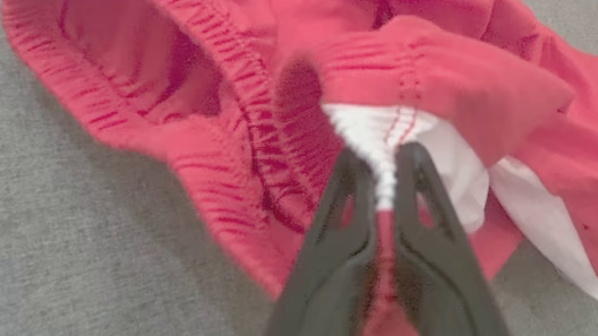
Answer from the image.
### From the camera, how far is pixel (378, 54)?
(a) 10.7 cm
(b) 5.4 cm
a

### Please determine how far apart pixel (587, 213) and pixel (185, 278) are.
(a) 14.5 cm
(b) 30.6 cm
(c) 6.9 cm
a

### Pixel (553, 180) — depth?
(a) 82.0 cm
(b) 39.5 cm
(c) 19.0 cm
c

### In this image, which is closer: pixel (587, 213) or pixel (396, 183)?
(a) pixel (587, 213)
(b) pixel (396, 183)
b

